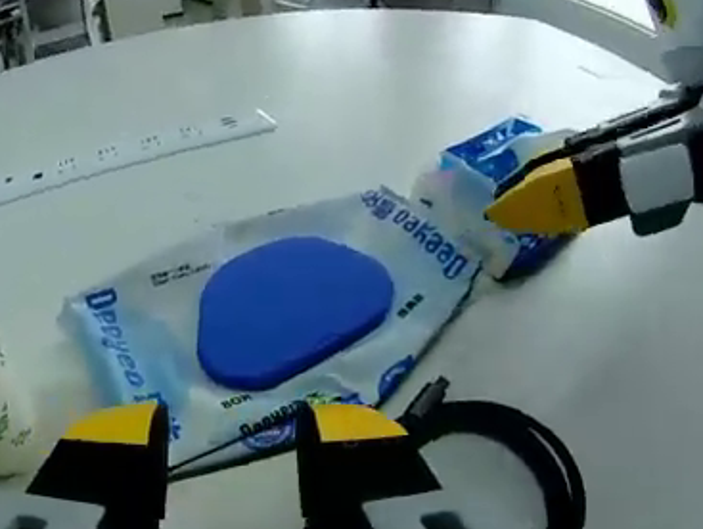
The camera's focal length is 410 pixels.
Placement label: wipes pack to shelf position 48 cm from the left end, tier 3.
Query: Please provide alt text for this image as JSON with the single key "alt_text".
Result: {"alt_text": "Yellow-tipped robot grippers above a white table holding soft packs with blue markings, a power strip and a coiled black cable."}
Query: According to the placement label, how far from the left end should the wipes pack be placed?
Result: 48 cm
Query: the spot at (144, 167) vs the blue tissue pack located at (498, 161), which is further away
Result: The spot at (144, 167).
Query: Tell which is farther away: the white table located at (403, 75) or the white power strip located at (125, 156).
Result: The white table.
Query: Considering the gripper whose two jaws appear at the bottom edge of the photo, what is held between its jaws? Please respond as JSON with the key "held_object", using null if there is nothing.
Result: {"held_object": null}
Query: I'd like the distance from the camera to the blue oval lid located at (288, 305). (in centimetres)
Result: 20.6 centimetres.
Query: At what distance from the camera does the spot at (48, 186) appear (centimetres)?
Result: 27.7 centimetres.
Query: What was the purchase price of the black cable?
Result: The price of the cable cannot be determined from the photo.
